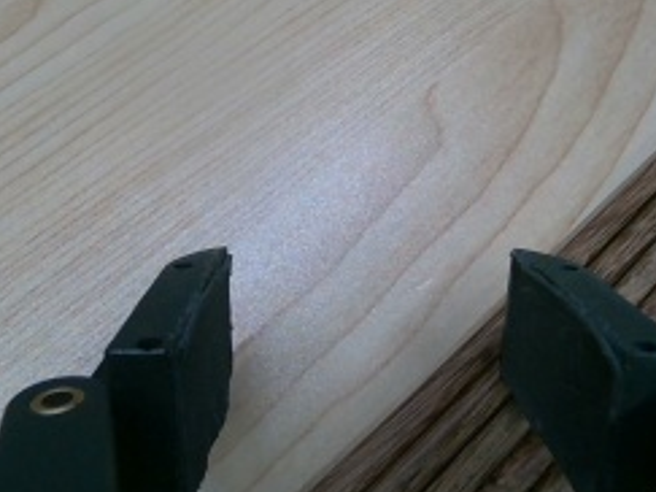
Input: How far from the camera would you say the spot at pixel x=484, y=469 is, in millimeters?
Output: 99 millimeters
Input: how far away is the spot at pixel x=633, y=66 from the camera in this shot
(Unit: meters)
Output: 0.153 meters
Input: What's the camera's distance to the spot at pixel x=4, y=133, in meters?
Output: 0.135 meters
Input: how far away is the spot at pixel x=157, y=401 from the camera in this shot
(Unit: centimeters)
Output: 6.9 centimeters
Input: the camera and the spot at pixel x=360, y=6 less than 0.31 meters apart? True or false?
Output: True
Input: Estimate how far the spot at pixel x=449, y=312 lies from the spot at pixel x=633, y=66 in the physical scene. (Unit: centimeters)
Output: 8.7 centimeters
